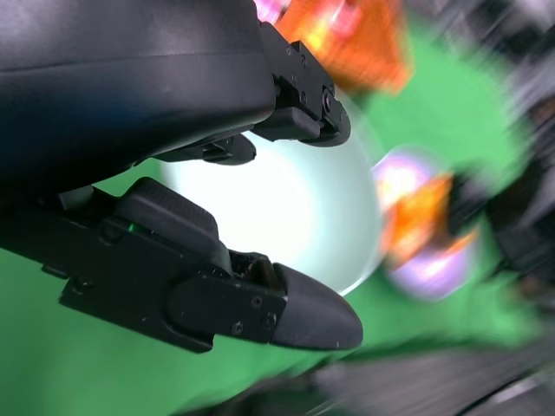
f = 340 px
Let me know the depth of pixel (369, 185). 333 mm
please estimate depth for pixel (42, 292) 240 mm
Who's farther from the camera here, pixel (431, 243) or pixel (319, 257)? Pixel (431, 243)
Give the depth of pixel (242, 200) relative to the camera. 327 mm
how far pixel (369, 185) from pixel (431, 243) 154 mm
